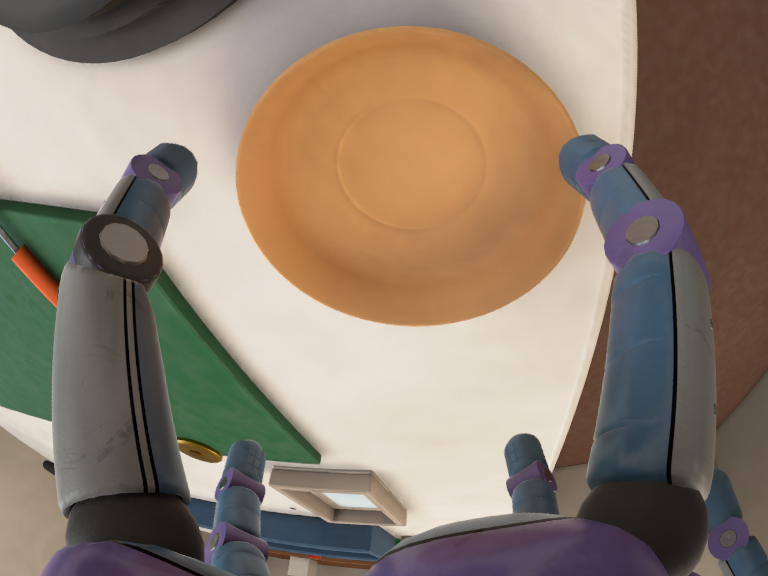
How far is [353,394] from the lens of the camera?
1.457 ft

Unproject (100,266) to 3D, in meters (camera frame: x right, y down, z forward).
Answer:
(-0.058, -0.004, 0.067)

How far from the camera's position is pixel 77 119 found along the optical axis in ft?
0.705

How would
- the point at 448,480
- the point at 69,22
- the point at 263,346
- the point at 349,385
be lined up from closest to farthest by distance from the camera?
1. the point at 69,22
2. the point at 263,346
3. the point at 349,385
4. the point at 448,480

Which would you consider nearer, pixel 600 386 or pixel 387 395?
pixel 387 395

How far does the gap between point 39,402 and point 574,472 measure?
304.6 cm

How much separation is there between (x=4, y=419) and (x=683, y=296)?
205.5cm

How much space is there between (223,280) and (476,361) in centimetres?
24.8

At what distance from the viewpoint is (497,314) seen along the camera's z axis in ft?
1.072

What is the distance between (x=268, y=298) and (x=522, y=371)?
0.259 meters

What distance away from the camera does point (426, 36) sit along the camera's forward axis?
0.460 ft

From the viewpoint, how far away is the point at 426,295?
0.881ft

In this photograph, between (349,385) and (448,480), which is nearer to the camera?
(349,385)

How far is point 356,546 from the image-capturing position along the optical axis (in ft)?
3.059

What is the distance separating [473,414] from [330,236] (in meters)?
0.309

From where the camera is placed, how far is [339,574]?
2.343m

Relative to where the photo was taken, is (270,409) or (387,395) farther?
(270,409)

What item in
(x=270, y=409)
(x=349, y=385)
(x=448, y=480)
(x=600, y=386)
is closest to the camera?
(x=349, y=385)

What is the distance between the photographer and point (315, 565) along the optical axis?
7.015 feet

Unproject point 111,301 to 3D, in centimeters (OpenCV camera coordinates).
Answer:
(-5.1, 0.3, 6.3)

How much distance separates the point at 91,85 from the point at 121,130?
0.042 metres

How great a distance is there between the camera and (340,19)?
175mm

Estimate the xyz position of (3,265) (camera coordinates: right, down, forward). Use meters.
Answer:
(-0.446, -0.026, 0.315)
